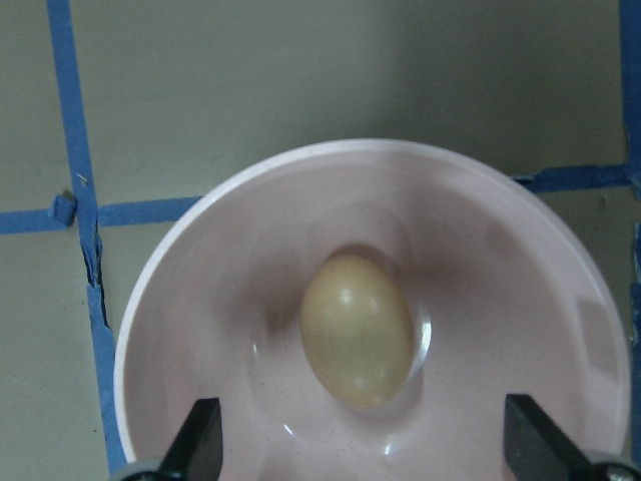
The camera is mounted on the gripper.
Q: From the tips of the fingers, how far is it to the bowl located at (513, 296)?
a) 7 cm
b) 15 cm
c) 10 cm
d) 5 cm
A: a
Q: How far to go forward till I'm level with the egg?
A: 1 cm
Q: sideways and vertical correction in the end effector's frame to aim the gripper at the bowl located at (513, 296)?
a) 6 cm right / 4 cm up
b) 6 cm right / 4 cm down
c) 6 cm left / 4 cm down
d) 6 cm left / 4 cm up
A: a
